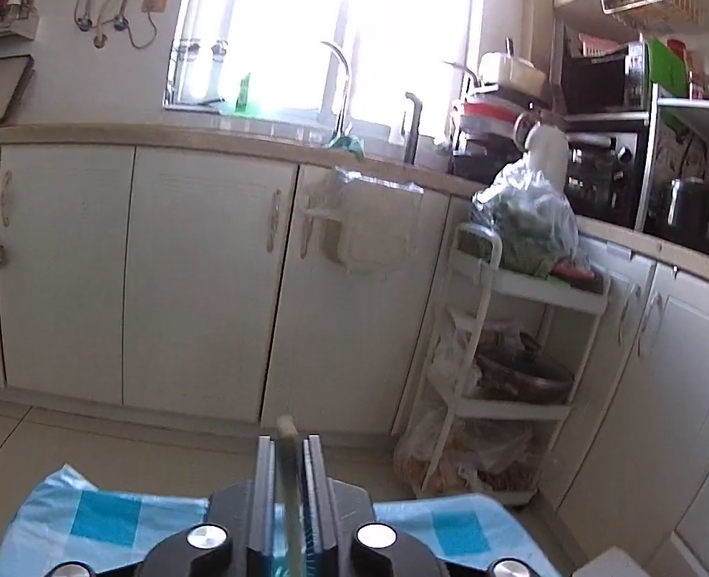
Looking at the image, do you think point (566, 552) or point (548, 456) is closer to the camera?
point (566, 552)

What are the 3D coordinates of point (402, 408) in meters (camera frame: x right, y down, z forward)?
(0.136, 0.319, 1.154)

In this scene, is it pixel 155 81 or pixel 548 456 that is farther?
pixel 155 81

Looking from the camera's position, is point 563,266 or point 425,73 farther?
point 425,73

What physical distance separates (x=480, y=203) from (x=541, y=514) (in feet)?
2.655

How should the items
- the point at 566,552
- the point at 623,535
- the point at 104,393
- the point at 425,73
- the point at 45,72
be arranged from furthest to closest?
the point at 425,73 > the point at 45,72 > the point at 104,393 > the point at 566,552 > the point at 623,535

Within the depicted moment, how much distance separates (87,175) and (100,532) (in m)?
0.837

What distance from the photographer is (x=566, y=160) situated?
44.80 inches

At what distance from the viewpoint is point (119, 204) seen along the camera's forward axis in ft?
2.884

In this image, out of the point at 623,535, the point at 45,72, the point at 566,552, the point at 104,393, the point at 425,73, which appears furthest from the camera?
the point at 425,73

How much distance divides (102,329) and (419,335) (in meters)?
0.793

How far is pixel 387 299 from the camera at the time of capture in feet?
3.490

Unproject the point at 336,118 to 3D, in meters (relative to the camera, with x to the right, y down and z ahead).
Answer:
(-0.045, -0.601, 1.480)

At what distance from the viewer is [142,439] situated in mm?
1004

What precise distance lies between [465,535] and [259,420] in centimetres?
81.3

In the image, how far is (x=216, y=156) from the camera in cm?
90.5

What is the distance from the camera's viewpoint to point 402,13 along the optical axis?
1457 millimetres

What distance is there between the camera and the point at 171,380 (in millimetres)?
1017

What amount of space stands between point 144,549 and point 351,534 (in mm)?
292

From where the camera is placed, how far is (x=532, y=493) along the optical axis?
3.385 ft

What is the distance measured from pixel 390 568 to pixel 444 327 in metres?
0.976

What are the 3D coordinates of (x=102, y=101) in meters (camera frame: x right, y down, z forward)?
(-0.827, -0.674, 1.236)

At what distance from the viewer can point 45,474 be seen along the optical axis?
2.501 ft
